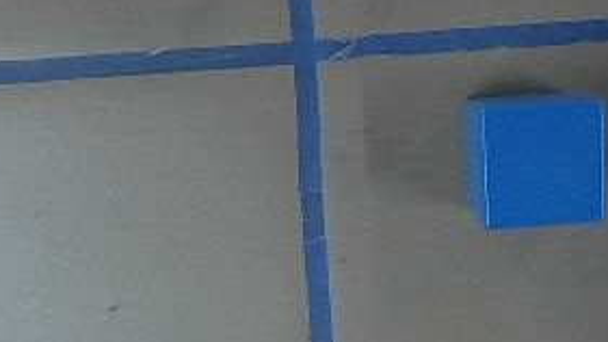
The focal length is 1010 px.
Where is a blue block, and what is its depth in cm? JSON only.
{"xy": [535, 148], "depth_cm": 39.6}
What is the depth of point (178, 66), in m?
0.438
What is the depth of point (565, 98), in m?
0.402
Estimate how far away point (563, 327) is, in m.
0.460
